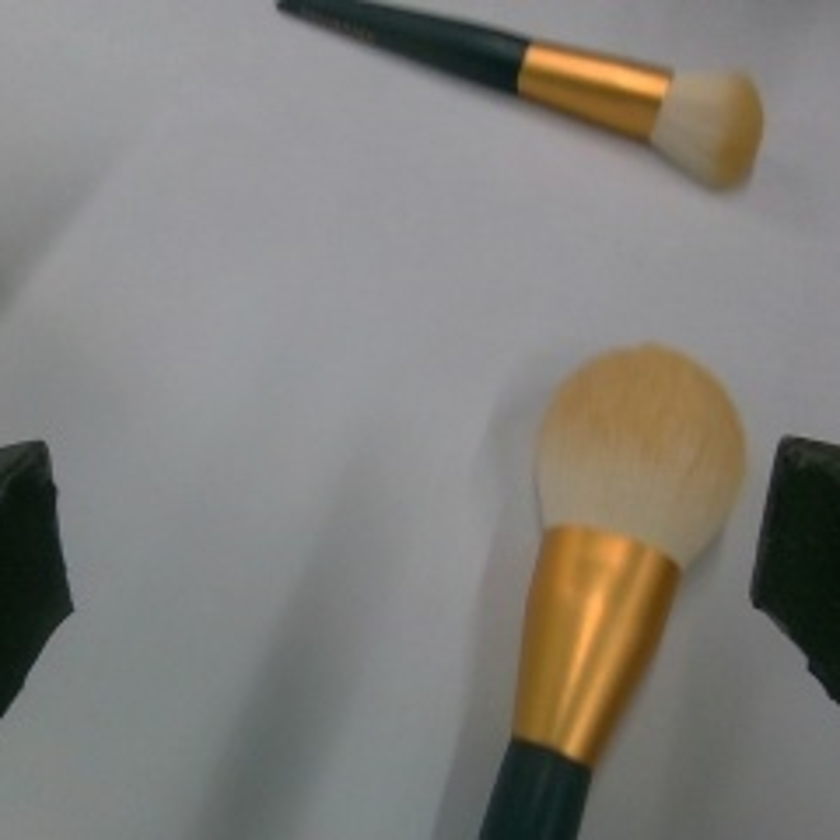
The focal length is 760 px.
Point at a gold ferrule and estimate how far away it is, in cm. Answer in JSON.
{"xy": [603, 586], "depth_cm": 15.5}
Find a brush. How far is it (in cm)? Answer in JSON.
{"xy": [645, 432], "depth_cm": 16.1}
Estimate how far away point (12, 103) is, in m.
0.25
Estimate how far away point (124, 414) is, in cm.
19.8
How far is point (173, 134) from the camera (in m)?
0.25
